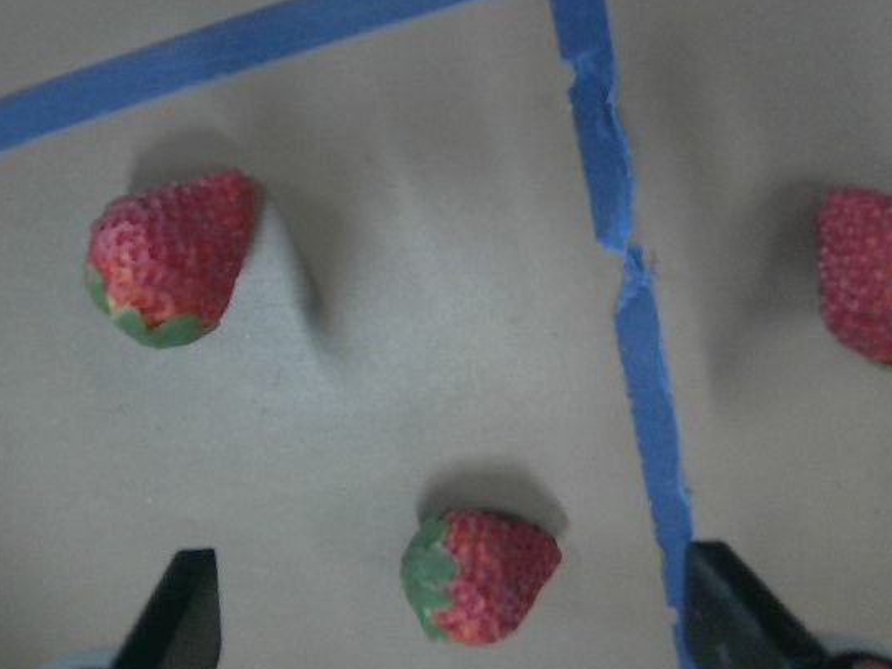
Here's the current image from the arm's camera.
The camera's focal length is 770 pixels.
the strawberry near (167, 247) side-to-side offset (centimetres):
left: 5.4
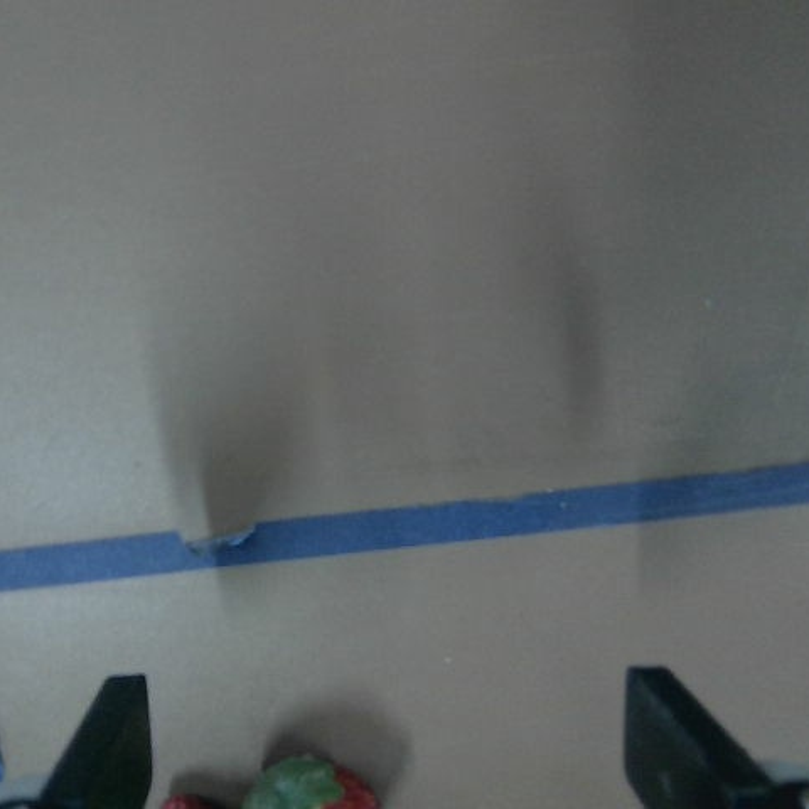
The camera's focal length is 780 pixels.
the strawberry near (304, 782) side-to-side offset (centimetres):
left: 1.6
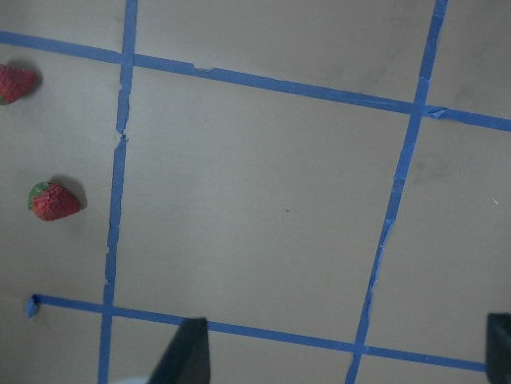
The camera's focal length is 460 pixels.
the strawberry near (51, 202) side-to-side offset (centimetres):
left: 22.8
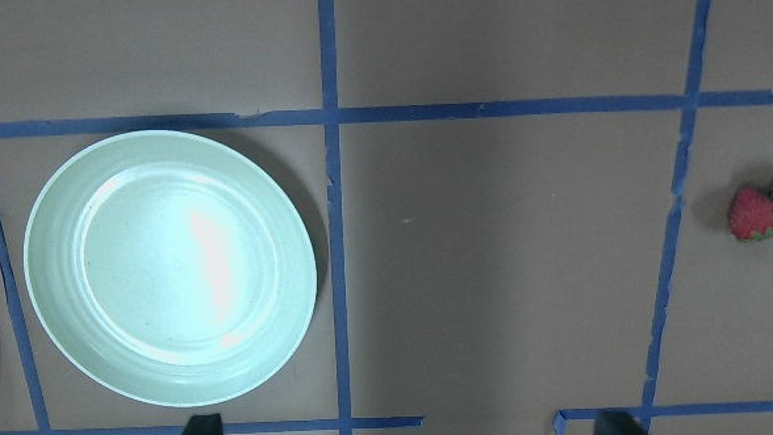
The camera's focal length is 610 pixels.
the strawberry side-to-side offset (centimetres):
right: 24.2
